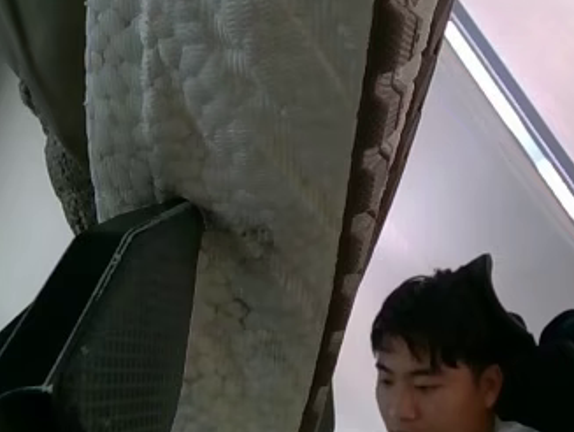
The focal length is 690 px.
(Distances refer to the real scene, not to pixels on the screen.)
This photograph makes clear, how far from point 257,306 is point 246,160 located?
0.023 m

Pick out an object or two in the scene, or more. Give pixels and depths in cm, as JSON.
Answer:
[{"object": "person", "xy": [439, 383], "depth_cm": 92.2}]

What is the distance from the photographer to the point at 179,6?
0.088 m

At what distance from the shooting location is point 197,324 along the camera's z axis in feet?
0.360

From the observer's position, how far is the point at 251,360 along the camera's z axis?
4.46 inches

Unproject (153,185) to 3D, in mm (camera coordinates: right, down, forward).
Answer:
(-18, -4, 98)

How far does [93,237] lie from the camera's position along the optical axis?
0.083m

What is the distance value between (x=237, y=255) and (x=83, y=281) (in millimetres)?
27

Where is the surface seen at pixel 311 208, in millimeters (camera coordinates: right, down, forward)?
(4, -1, 100)

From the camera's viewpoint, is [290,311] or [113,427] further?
[290,311]

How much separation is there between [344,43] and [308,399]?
62 millimetres

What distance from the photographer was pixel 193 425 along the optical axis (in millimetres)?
123

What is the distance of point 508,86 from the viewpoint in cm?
99.2

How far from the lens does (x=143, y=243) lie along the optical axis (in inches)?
3.30

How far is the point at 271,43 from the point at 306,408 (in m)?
0.063

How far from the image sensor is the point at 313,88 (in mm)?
89
